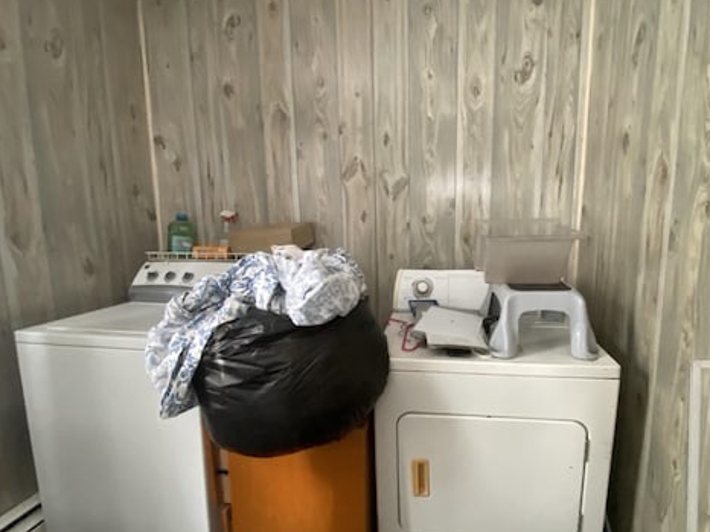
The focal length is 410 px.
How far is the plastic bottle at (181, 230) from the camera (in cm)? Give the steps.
Endpoints: (181, 212), (181, 254)
Physical span ≈ 19.9 cm
Span in the image = 254 - 212 = 42 px
Depth = focal length × physical span / span in the image = 410 × 19.9 / 42 = 194.3 cm
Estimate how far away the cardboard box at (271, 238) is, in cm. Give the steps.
Endpoints: (228, 240), (316, 234)
Physical span ≈ 38.4 cm
Span in the image = √((316 - 228)² + (240 - 234)²) = 88 px
Depth = focal length × physical span / span in the image = 410 × 38.4 / 88 = 178.9 cm
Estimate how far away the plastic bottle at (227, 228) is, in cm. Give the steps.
Endpoints: (227, 209), (227, 247)
Physical span ≈ 18.5 cm
Span in the image = 247 - 209 = 38 px
Depth = focal length × physical span / span in the image = 410 × 18.5 / 38 = 199.6 cm
